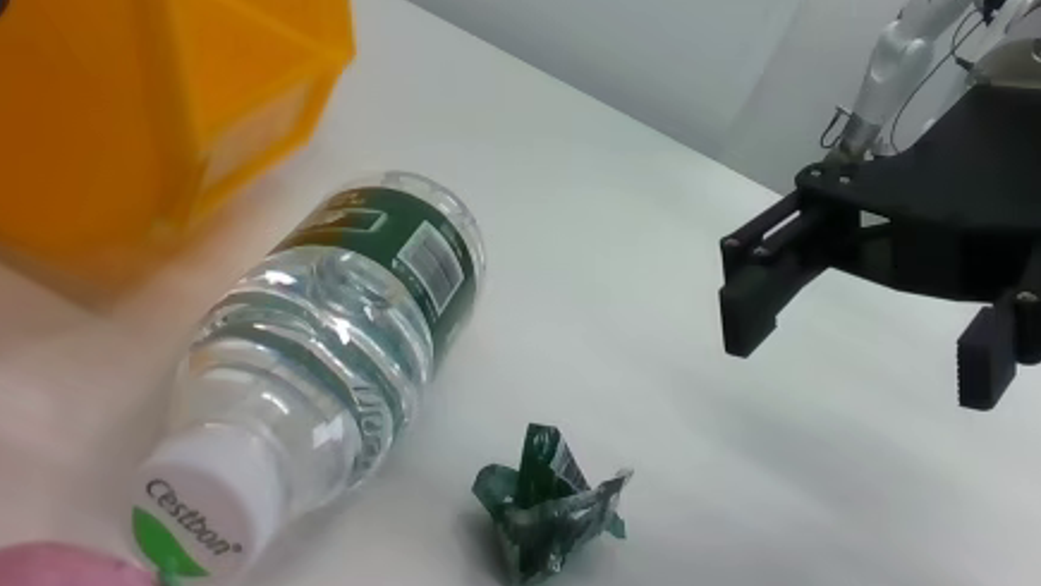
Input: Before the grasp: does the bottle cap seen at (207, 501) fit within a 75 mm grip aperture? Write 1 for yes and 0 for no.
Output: 1
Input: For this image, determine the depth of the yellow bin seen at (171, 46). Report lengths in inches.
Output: Depth: 15.5 in.
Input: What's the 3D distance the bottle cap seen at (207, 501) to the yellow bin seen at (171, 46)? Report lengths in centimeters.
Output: That's roughly 13.8 cm.
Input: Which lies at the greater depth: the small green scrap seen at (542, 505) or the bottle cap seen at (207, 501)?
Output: The small green scrap is farther.
